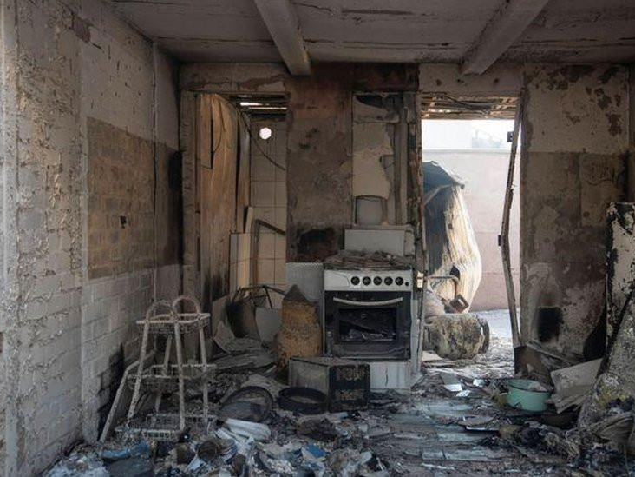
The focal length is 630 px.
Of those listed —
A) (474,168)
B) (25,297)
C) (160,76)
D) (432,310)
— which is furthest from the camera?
(474,168)

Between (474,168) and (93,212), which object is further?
(474,168)

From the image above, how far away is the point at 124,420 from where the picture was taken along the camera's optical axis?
4.43 metres

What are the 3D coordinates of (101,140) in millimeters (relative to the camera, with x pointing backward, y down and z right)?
(-4331, -664, -1456)

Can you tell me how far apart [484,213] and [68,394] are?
390 inches

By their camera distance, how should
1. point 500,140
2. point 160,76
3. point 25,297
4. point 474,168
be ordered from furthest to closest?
point 500,140
point 474,168
point 160,76
point 25,297

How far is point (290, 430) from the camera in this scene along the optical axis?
14.4 feet

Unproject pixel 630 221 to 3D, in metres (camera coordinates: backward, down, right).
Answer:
(-4.59, -0.12, 2.36)

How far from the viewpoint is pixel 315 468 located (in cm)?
370

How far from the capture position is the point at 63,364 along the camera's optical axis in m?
3.82

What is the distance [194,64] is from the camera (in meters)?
6.06

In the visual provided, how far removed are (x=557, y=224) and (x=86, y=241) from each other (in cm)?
411

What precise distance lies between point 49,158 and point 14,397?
131 cm

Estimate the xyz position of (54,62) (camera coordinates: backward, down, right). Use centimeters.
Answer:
(-374, -102, -153)

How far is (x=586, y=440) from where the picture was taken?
12.7ft

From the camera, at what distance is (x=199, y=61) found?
5.99 metres

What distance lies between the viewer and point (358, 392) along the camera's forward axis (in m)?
4.90

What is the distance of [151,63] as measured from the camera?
534cm

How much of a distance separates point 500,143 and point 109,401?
27.8 meters

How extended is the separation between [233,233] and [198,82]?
99.2 inches

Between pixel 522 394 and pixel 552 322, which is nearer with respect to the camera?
pixel 522 394

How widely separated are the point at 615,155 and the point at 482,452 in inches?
128

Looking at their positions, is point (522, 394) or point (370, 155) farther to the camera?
point (370, 155)
